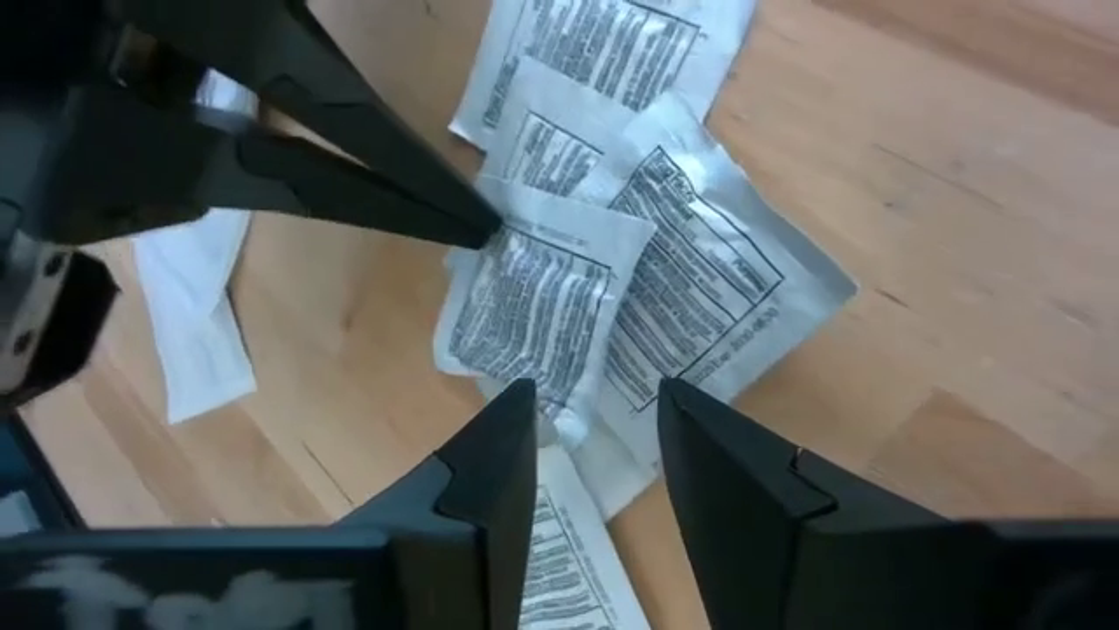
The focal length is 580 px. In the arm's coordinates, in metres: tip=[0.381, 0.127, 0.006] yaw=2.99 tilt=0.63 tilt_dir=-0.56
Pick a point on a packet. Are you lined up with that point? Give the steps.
Packet: pixel (555, 406)
Spot straight below the gripper: (636, 400)
Gap right in the image ≈ -0.020 m
Gap up in the image ≈ -0.004 m
Image right, in the arm's axes = (cos(yaw), sin(yaw)) = (cos(2.99), sin(2.99)) = (-0.989, 0.151)
Image up, in the arm's axes = (-sin(yaw), cos(yaw)) = (-0.151, -0.989)
Move = gap right × image right + gap up × image up = -0.020 × (-0.989, 0.151) + (-0.004) × (-0.151, -0.989) = (0.020, 0.001) m
New position = tip + move = (0.381, 0.127) + (0.020, 0.001) = (0.401, 0.128) m
Distance to move = √(0.020² + 0.001²) = 0.02002 m
Lined up (within 0.02 m)? 0.02002 ≥ 0.02, so no
